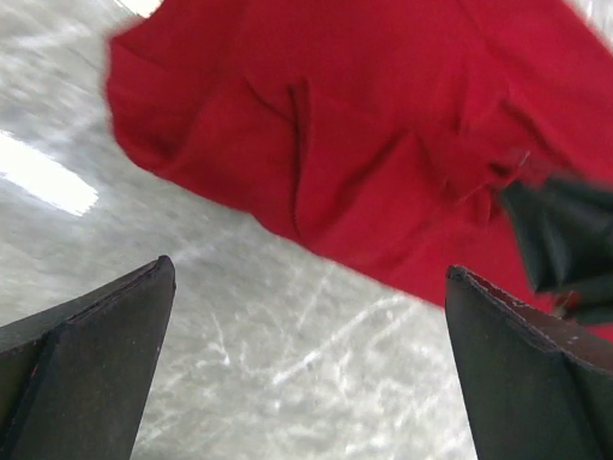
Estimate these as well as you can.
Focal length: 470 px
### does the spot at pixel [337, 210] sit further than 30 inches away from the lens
no

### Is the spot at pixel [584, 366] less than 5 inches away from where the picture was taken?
yes

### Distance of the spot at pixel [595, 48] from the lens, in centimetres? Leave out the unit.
37.6

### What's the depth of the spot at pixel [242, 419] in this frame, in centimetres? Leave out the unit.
38.4

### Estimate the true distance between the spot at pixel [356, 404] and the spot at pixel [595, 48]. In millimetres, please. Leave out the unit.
368

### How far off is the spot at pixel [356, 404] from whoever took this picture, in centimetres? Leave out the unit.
42.0

